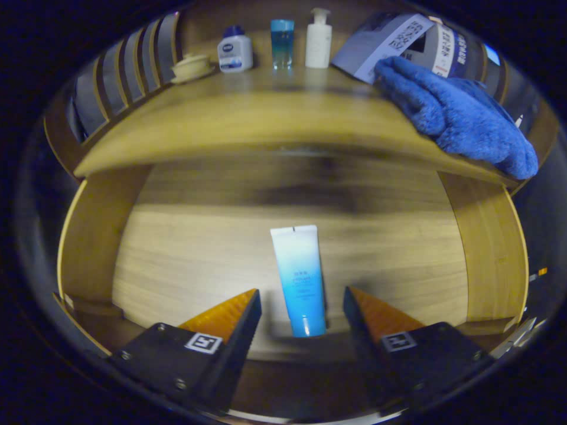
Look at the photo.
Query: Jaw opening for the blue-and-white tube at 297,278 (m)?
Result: 0.04
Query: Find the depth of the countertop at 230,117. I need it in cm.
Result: 13
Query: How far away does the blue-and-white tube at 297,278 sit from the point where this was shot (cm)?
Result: 16
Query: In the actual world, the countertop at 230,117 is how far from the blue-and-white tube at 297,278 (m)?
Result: 0.17
